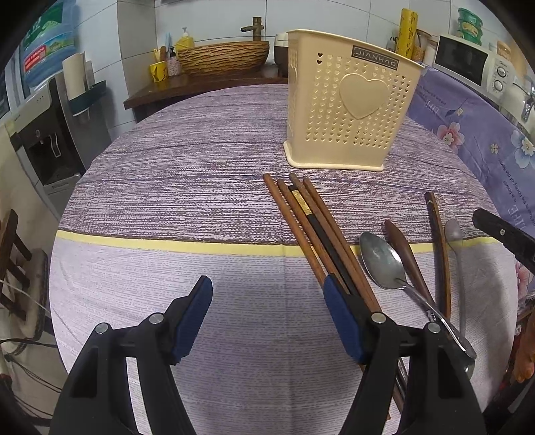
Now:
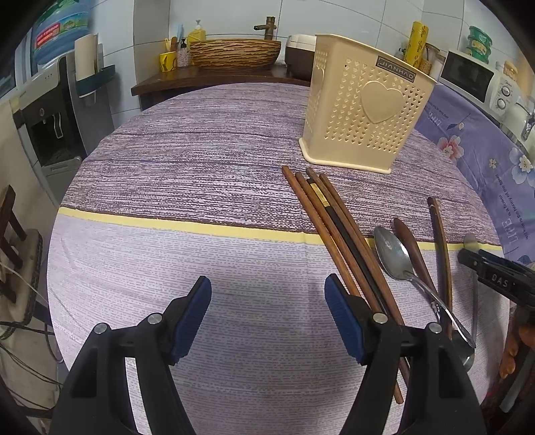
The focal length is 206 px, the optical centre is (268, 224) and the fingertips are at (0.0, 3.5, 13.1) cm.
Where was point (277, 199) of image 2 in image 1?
[257, 210]
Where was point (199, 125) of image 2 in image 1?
[184, 137]
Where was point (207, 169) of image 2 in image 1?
[189, 185]
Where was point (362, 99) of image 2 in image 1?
[342, 94]
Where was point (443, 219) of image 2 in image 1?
[442, 214]
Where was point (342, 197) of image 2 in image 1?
[327, 202]
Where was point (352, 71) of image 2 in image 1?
[325, 65]
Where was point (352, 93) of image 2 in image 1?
[329, 89]
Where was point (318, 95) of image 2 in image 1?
[294, 95]
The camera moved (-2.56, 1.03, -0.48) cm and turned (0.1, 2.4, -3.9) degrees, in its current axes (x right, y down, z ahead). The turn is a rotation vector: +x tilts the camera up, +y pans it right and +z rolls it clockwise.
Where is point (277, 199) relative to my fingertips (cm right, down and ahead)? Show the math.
In image 1: (257, 210)
Lens distortion: small
With the camera's turn undone = (257, 210) rotated by (-0.1, -2.4, 3.9) degrees = (249, 209)
Shift in x = 249 - 277 = -28 px
Pixels from centre = 249 - 268 = -19 px
Depth = (focal length · move right - pixels from centre · move ahead) / shift = (206 · (-2.56) - (-19) · (-0.48)) / (-28) = (-527.36 - 9.12) / (-28) = -536.48 / (-28) = 19.2 cm
Right of the camera = (x - centre x) · depth / focal length = (277 - 268) · 19.2 / 206 = 0.8 cm
Down from the camera = (y - centre y) · depth / focal length = (199 - 224) · 19.2 / 206 = -2.3 cm
Offset = (right, down, depth) - fingertips = (0.8, -2.3, 19.2) - (0.0, 3.5, 13.1) = (0.8, -5.8, 6.1) cm
Between the fingers? no
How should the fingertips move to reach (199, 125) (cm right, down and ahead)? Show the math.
In image 1: (184, 137)
Lens distortion: too large to triangulate
Estimated depth ≈ 27.5 cm
Right of the camera ≈ -10.5 cm
Down from the camera ≈ -15.2 cm
Offset = (right, down, depth) - fingertips = (-10.5, -15.2, 27.5) - (0.0, 3.5, 13.1) = (-10.5, -18.7, 14.4) cm
Between the fingers? no
